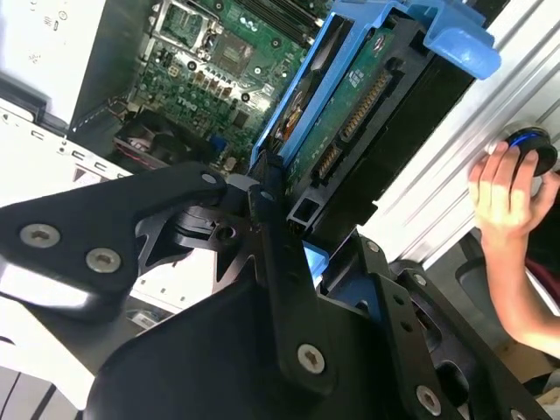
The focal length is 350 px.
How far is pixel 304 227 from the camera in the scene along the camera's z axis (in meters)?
0.122

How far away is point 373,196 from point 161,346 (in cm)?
8.3

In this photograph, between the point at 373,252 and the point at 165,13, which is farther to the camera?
the point at 165,13

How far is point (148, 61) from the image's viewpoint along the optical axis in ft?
1.377

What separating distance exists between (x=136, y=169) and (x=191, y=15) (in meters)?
0.194

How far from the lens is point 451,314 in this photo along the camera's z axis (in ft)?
0.343

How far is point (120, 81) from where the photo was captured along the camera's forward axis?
395 millimetres

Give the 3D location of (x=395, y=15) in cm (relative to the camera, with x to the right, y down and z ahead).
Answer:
(3.7, -6.0, 10.7)

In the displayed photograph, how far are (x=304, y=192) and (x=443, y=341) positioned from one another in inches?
2.43

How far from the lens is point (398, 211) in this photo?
547mm

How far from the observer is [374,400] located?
0.226ft

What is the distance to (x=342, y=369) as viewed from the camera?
7.1cm

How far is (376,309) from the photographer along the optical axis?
91mm

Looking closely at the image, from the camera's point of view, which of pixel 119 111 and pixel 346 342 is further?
pixel 119 111

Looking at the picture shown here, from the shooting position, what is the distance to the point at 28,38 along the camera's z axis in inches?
11.09

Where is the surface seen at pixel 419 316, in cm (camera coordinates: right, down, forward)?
(4.5, 3.4, 10.9)

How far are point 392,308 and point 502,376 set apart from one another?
33mm

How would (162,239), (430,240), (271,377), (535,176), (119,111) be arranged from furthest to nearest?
(430,240) → (535,176) → (119,111) → (162,239) → (271,377)

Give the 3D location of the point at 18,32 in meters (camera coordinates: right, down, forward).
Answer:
(-0.211, -0.143, 0.280)

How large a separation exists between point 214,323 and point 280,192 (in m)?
0.067

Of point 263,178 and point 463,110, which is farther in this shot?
point 463,110

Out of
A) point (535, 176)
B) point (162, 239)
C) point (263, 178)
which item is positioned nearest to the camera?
point (162, 239)

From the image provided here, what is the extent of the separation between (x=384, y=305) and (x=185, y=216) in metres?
0.061
